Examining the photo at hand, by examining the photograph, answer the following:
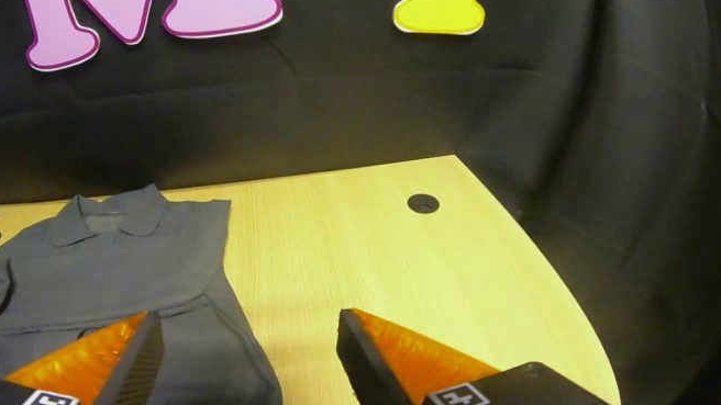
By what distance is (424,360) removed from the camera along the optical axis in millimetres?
114

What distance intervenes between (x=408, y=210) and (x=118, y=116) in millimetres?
469

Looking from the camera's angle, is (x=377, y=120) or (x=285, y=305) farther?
(x=377, y=120)

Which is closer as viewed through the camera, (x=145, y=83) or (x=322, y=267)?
(x=145, y=83)

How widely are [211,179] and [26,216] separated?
1.352 ft

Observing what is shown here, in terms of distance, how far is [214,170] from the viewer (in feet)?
1.73

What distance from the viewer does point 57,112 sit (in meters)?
0.33

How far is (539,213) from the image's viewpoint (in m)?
0.71

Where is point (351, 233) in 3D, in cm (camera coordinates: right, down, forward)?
(-1.2, 5.2, 52.5)

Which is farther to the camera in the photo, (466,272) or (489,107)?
(489,107)

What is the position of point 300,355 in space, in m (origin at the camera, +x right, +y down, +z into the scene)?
(-0.053, 0.194, 0.358)

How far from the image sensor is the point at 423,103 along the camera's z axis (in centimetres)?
53.3

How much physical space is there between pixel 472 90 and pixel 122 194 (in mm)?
638

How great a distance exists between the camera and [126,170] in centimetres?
47.2

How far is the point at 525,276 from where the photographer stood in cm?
47.3

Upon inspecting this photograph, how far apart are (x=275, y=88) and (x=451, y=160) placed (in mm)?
393

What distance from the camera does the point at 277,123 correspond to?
481mm

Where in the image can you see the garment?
(156, 291)
